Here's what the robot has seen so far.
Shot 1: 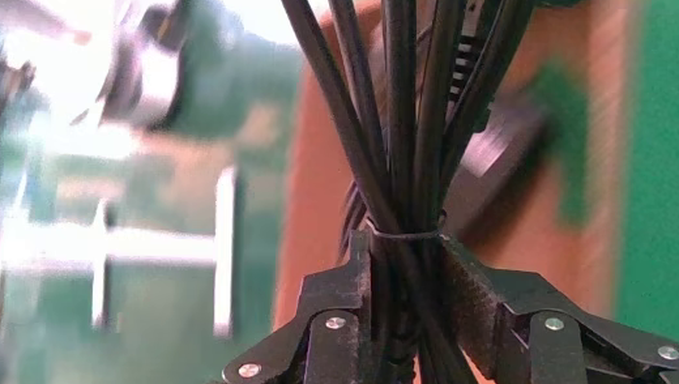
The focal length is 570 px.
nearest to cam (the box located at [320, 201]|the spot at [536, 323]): The spot at [536, 323].
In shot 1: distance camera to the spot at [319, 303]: 123 millimeters.
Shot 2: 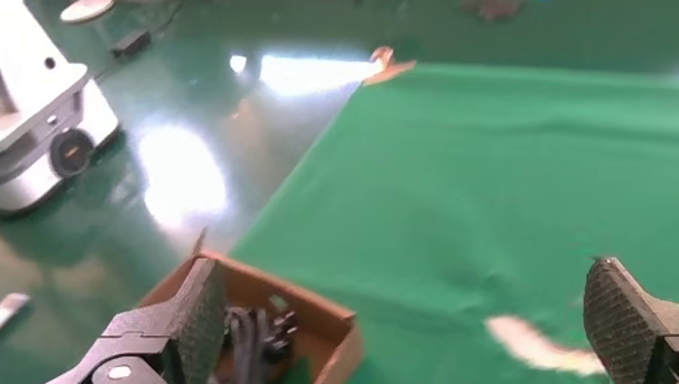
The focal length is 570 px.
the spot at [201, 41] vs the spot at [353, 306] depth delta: 2504 millimeters.
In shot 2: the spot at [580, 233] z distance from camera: 499 millimeters.
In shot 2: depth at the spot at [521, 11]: 2469 millimeters.
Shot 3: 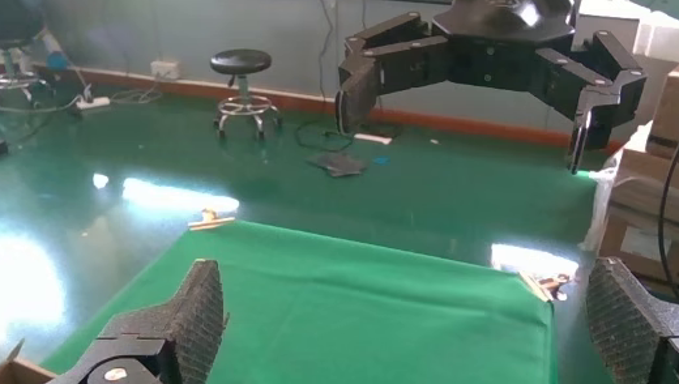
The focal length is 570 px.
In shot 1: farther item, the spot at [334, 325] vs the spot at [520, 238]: The spot at [520, 238].
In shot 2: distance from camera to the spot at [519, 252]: 498 millimeters.
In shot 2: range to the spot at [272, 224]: 608 millimeters.
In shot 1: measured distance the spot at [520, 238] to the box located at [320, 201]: 131 millimeters.
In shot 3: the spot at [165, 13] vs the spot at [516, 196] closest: The spot at [516, 196].
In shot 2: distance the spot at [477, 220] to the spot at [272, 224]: 215 millimeters.
